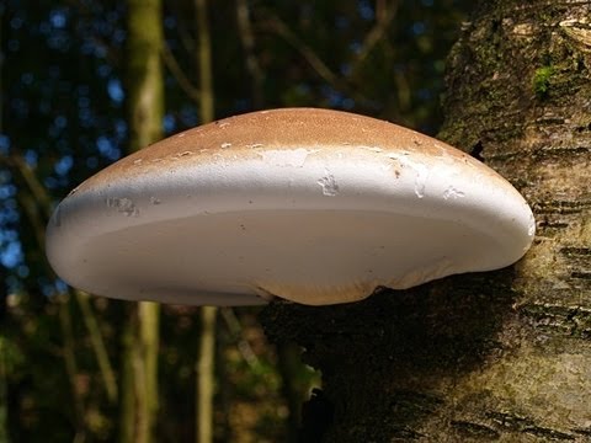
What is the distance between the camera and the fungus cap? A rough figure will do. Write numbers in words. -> Thirty-eight centimetres
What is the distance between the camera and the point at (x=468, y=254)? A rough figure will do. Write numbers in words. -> Forty-three centimetres
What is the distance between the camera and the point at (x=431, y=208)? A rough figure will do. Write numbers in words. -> Thirty-seven centimetres
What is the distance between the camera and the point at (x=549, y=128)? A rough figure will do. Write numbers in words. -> Forty-seven centimetres
